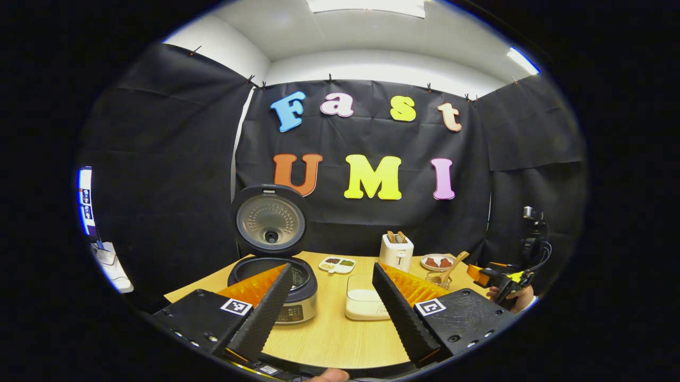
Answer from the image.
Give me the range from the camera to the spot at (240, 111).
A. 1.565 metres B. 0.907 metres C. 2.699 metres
B
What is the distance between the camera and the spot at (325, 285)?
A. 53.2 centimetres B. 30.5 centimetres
A
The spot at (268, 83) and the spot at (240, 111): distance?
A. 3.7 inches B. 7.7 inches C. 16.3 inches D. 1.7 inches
C
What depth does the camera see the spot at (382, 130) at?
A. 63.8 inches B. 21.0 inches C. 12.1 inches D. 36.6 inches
D
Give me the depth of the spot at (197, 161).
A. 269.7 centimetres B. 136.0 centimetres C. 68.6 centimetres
C
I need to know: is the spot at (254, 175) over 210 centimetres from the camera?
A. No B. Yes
A
